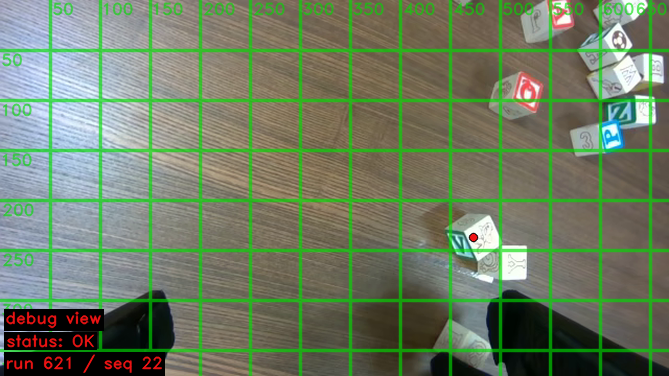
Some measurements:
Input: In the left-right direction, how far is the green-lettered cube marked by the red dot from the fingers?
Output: 0.116 m to the right
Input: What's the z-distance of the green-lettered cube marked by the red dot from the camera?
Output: 0.283 m
